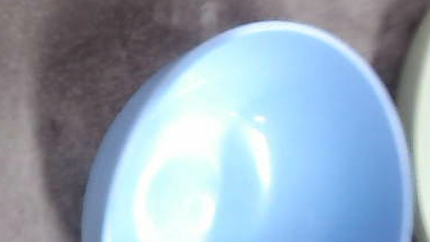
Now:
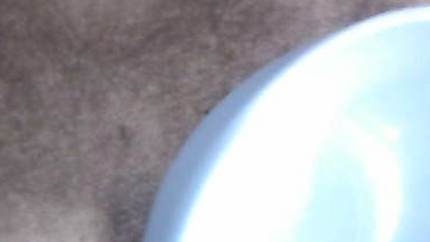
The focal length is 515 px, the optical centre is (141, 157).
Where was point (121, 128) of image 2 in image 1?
[51, 121]
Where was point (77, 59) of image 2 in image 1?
[15, 66]
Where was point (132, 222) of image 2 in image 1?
[62, 198]
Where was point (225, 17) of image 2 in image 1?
[132, 37]
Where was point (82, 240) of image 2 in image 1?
[21, 213]
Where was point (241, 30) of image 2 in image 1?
[145, 47]
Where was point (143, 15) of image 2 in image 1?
[67, 33]
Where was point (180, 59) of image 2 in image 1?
[97, 68]
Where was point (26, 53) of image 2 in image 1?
out of view
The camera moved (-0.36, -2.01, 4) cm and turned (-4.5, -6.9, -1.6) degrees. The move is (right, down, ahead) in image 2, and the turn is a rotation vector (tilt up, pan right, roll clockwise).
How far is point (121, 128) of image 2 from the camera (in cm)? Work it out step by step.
Match in image 1: (51, 121)
Lens distortion: small
Corrected for the turn = (51, 121) rotated by (4.5, 6.9, 1.6) degrees = (115, 79)
Parallax in y = 79 - 128 = -49 px
Pixels from centre = 79 - 157 = -78 px
Depth = (focal length * move down - pixels from centre * move ahead) / parallax = (515 * (-2.01) - (-78) * 4) / (-49) = (-1035.15 - (-312)) / (-49) = -723.15 / (-49) = 14.8 cm
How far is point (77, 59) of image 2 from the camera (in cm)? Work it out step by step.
Match in image 1: (15, 66)
Lens distortion: small
Corrected for the turn = (15, 66) rotated by (4.5, 6.9, 1.6) degrees = (81, 23)
Parallax in y = 23 - 59 = -36 px
Pixels from centre = 23 - 157 = -134 px
Depth = (focal length * move down - pixels from centre * move ahead) / parallax = (515 * (-2.01) - (-134) * 4) / (-36) = (-1035.15 - (-536)) / (-36) = -499.15 / (-36) = 13.9 cm
